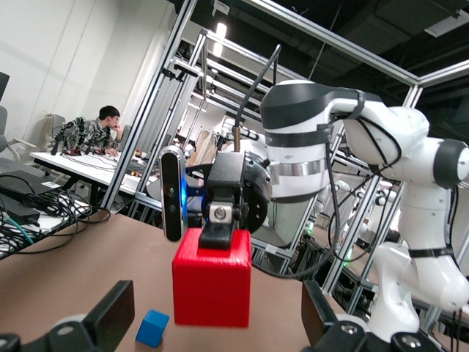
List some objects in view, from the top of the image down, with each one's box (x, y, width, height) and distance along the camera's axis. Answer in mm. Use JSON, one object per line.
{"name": "white desk", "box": [30, 153, 110, 43], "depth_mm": 2351}
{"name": "white desk", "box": [0, 200, 90, 60], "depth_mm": 956}
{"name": "blue cube", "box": [136, 309, 33, 39], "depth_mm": 612}

